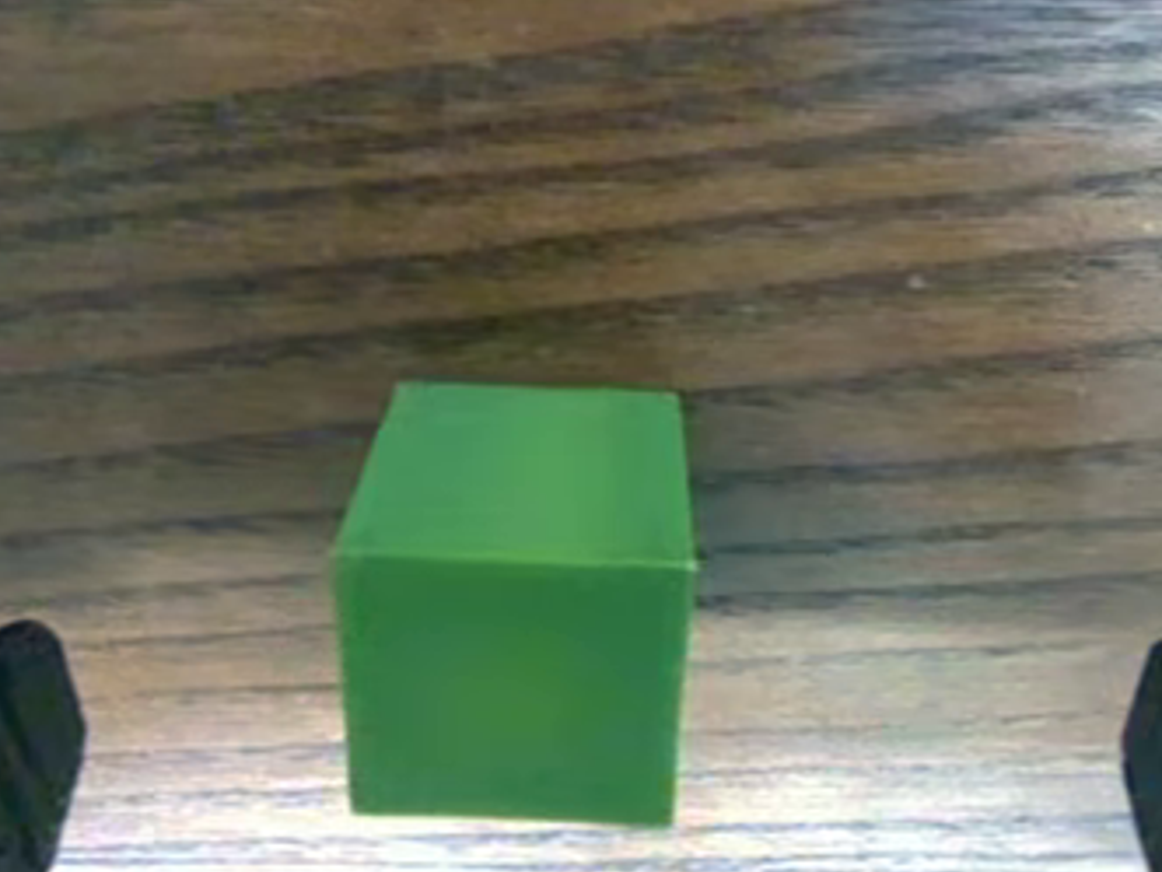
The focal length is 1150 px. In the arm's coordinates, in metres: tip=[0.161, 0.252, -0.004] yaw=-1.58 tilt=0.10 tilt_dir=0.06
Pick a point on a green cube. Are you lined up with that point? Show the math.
Green cube: at (512, 541)
Going straight down, the gripper lands at: (600, 696)
Error right in the picture: about -0.006 m
Error up in the picture: about 0.021 m
Picture right, in the arm's axes = (cos(yaw), sin(yaw)) = (cos(-1.58), sin(-1.58)) = (-0.009, -1.000)
Picture up, in the arm's axes = (-sin(yaw), cos(yaw)) = (1.000, -0.009)
Move = error right * picture right + error up * picture up = -0.006 * (-0.009, -1.000) + 0.021 * (1.000, -0.009) = (0.021, 0.006) m
New position = tip + move = (0.161, 0.252) + (0.021, 0.006) = (0.182, 0.258) m
Length of the move = sqrt(0.021^2 + 0.006^2) = 0.022 m
Lined up (within 0.02 m)? 0.022 >= 0.02, so no
